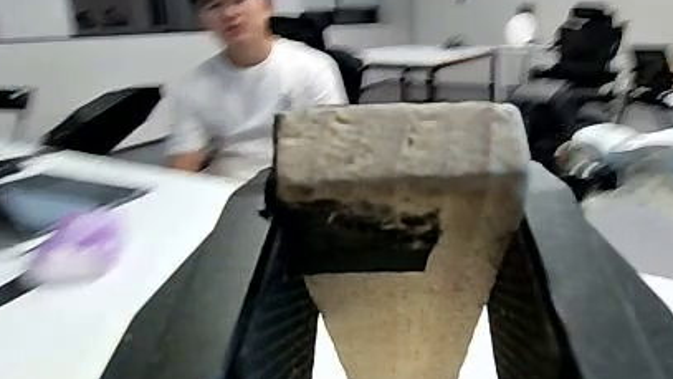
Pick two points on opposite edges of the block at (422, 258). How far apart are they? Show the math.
Actual span ≈ 3.0 cm
Opposite edges: (298, 261), (501, 257)
Span in the image = √((501 - 298)² + (261 - 257)²) = 203 px
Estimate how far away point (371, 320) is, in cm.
9.0
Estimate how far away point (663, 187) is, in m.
0.404
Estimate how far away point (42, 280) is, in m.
0.696
